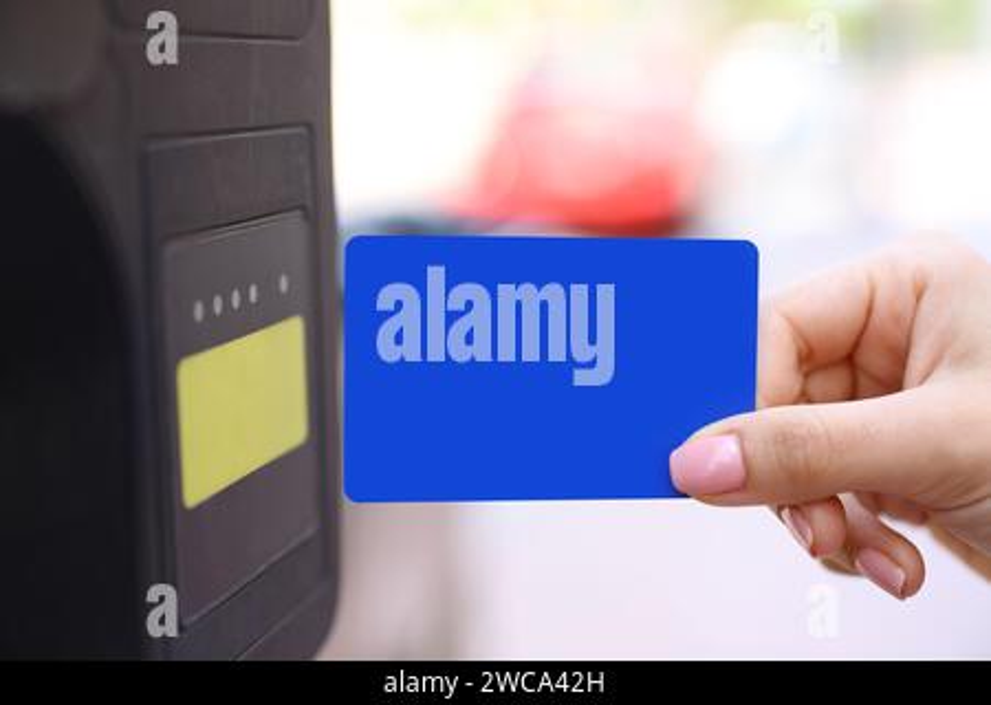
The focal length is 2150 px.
- need distance the blue card near (538, 364) to the yellow sticker near (241, 408)
Answer in a sentence.
- Measured point to point, the blue card near (538, 364) and the yellow sticker near (241, 408) are 0.067 meters apart.
- What is the true length of the blue card near (538, 364), not its size in pixels? Answer in a sentence.
- The estimate for the length of the blue card near (538, 364) is 0.085 meters.
- how far away is the blue card near (538, 364) from the camera in this shot
Answer in a sentence.
- In camera coordinates, the blue card near (538, 364) has a depth of 0.445 meters.
- Estimate depth: the yellow sticker. Answer in a sentence.
- Measured from the camera, the yellow sticker is 0.463 meters away.
